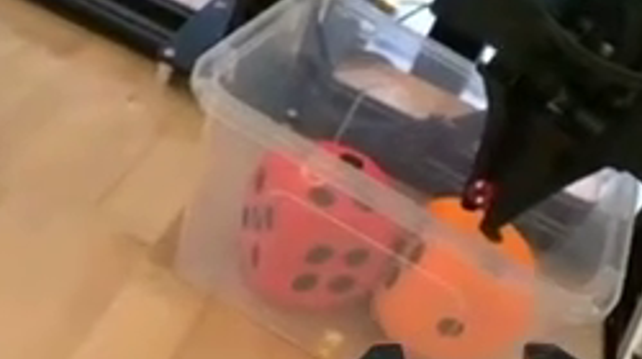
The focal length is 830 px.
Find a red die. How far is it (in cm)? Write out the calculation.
Location: (314, 239)
Edges: (245, 207), (374, 287)
Apparent size = sqrt((374 - 245)^2 + (287 - 207)^2) = 152 px
Real size: about 8.9 cm
Distance = focal length * real size / apparent size = 830 * 8.9 / 152 = 48.6 cm
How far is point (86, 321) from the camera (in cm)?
48.2
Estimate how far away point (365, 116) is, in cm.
60.6
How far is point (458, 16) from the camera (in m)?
0.424
